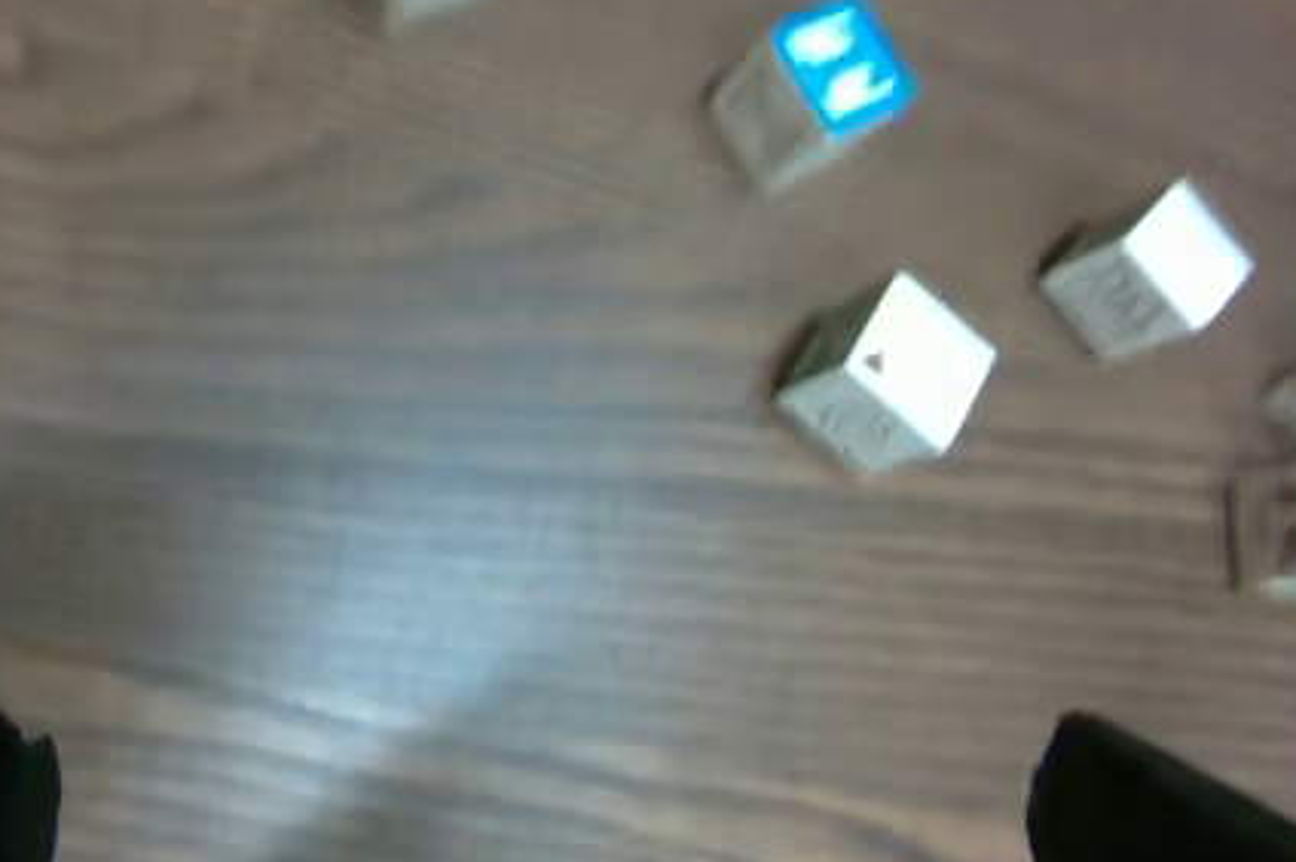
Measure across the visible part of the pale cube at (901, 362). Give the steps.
Real span ~ 4.2 cm
Edge pixels: (832, 451), (946, 307)
Apparent span = sqrt((946 - 832)**2 + (451 - 307)**2) = 184 px
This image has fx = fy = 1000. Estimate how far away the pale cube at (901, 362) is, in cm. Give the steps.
Depth = focal length * real span / apparent span = 1000 * 4.2 / 184 = 22.8 cm
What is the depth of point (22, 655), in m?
0.182
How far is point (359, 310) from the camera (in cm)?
21.7
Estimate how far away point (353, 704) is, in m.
0.197
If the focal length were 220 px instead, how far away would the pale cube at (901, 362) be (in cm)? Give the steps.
Depth = focal length * real span / apparent span = 220 * 4.2 / 184 = 5.0 cm
